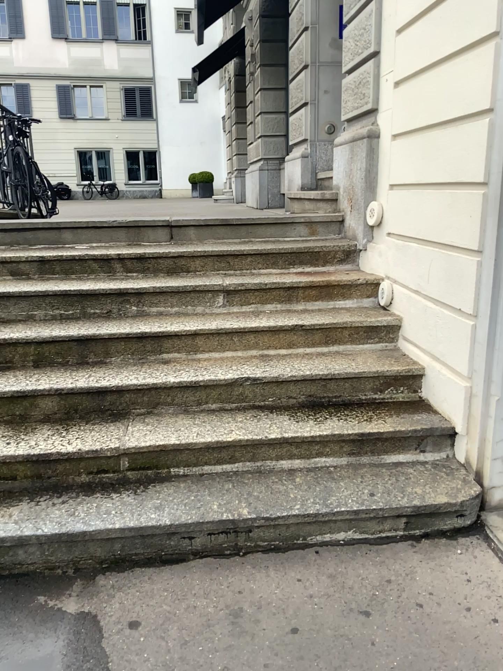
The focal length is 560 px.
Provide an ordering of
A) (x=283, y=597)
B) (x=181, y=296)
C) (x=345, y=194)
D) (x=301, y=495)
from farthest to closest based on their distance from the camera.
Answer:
(x=345, y=194) > (x=181, y=296) > (x=301, y=495) > (x=283, y=597)

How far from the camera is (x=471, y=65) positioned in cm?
232

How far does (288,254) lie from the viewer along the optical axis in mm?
3764

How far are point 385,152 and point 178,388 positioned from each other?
184 centimetres

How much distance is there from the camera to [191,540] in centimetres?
218

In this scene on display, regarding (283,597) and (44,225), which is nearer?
(283,597)

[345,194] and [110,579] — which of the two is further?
[345,194]

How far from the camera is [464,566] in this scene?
6.82 feet

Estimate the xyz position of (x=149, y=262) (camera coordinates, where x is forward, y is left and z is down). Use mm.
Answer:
(3570, 647, -423)

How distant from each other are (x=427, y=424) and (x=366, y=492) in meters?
0.47

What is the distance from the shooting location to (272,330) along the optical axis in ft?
10.4

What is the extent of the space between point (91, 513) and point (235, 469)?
63 centimetres

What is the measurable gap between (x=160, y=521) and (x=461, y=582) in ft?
3.72

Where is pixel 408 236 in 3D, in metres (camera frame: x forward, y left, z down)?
(3.00, -0.85, -0.50)

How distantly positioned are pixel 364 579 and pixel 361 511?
282mm

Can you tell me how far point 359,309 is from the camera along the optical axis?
324cm

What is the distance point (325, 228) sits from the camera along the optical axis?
4109 mm

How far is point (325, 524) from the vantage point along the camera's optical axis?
2.23 m

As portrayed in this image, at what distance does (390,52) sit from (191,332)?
1.99 metres

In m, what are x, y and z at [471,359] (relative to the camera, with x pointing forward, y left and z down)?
(2.32, -0.92, 0.13)

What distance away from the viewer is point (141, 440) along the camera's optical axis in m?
2.55

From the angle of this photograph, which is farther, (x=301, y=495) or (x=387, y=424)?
(x=387, y=424)

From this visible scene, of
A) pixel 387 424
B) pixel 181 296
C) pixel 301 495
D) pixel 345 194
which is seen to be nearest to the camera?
pixel 301 495
